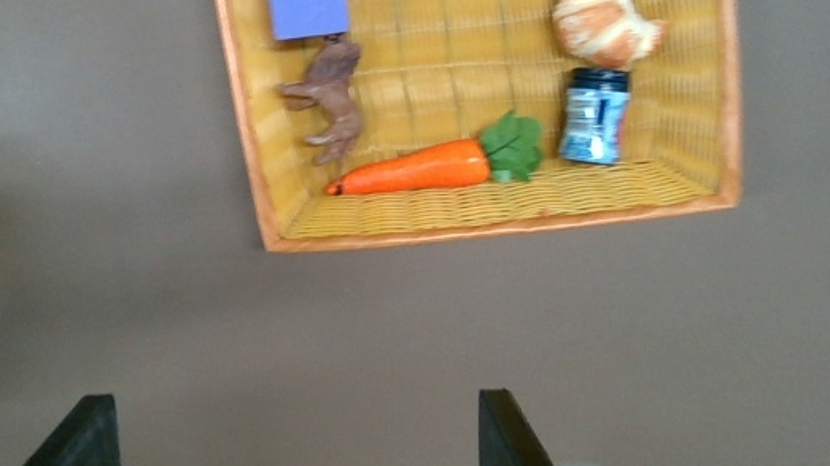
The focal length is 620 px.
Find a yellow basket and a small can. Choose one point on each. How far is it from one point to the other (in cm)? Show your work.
Yellow basket: at (719, 32), depth: about 48.0 cm
Small can: at (595, 116), depth: about 50.4 cm
Offset across the image: about 11.0 cm
Depth offset = 50.4 - 48.0 = 2.4 cm
Total distance = sqrt(offset across the image^2 + depth offset^2) = sqrt(11.0^2 + 2.4^2) = 11.3 cm
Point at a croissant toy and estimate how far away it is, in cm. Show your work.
Location: (606, 8)
Edges: (554, 29), (634, 1)
Apparent size = sqrt((634 - 554)^2 + (29 - 1)^2) = 85 px
Physical size: about 6.5 cm
Distance = focal length * physical size / apparent size = 620 * 6.5 / 85 = 47.4 cm
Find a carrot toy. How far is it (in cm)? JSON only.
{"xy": [417, 170], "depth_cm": 53.9}
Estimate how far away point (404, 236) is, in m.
0.513
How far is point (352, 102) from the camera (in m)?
0.538
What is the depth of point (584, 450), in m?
0.591
